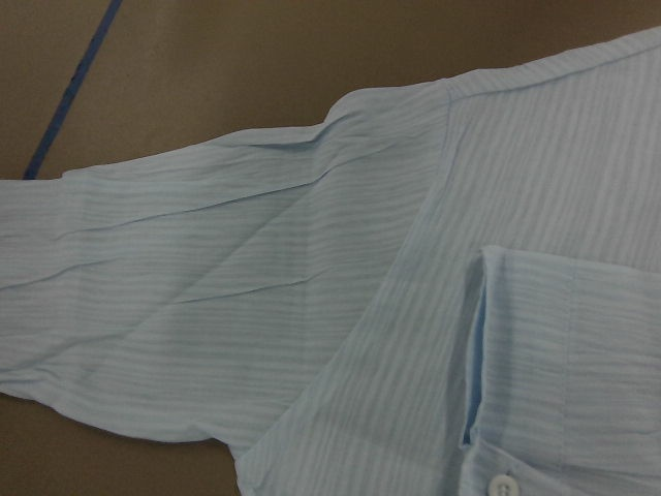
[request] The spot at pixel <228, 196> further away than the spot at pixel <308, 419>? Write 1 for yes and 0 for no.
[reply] 1
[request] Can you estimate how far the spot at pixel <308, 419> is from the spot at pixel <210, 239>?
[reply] 11.2 centimetres
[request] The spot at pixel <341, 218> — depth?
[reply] 25.6 centimetres
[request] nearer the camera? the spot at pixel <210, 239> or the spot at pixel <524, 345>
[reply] The spot at pixel <524, 345>
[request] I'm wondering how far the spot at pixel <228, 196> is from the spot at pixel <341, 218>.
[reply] 6.9 centimetres
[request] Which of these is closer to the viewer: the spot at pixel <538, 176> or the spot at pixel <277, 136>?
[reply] The spot at pixel <538, 176>
